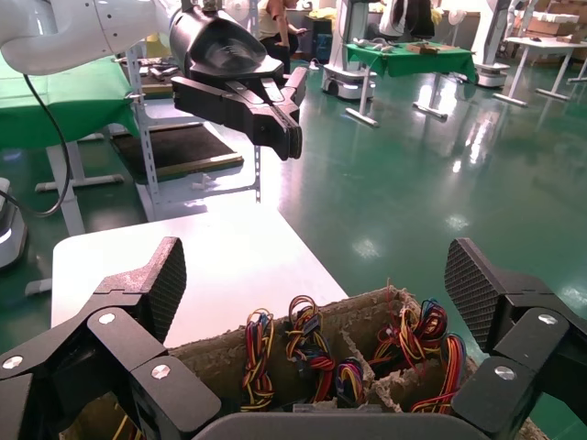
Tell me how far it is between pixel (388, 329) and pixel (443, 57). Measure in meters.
3.34
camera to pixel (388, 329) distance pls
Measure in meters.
0.45
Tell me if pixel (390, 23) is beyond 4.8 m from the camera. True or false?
False
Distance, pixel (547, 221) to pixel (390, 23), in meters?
2.19
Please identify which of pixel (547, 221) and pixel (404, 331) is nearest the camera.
pixel (404, 331)
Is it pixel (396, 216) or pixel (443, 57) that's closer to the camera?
pixel (396, 216)
